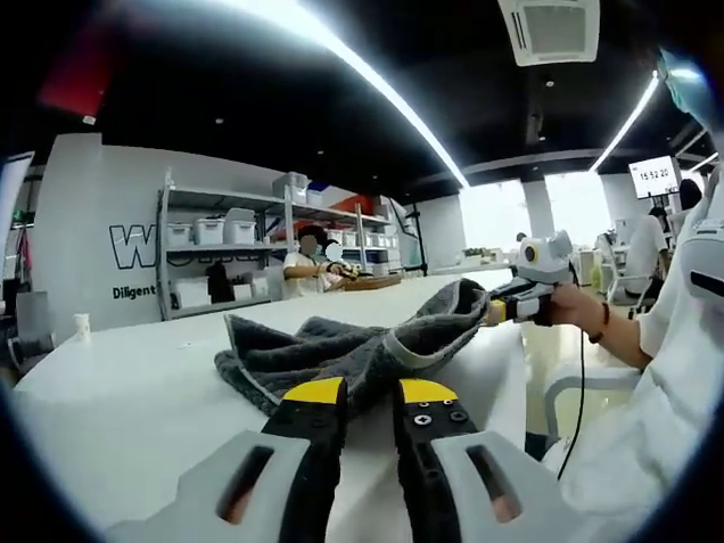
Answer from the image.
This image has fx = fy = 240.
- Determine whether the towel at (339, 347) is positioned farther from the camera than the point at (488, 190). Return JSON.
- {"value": false}
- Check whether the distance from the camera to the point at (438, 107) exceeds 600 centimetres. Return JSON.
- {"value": false}
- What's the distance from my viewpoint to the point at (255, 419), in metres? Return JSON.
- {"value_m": 0.175}
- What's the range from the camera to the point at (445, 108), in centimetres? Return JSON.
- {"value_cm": 261.2}
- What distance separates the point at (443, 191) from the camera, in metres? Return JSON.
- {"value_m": 5.258}
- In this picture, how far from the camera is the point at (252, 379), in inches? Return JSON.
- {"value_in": 8.9}
